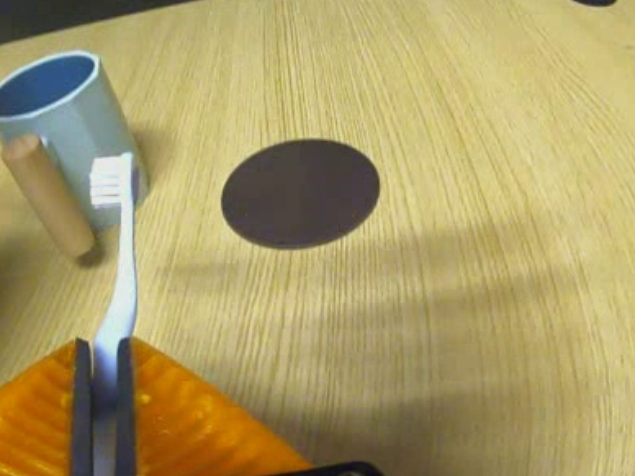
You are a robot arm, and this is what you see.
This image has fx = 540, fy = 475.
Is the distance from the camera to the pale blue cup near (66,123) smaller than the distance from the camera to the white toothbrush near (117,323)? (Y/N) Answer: N.
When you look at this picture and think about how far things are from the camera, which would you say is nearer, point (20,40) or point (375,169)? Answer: Point (375,169).
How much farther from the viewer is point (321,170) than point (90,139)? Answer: About 6.3 centimetres.
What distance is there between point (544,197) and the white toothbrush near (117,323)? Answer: About 25.1 centimetres.
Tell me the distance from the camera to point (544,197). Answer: About 30.0 centimetres.
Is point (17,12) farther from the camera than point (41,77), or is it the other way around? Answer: Point (17,12).
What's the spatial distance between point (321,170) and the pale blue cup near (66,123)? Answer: About 15.9 centimetres.
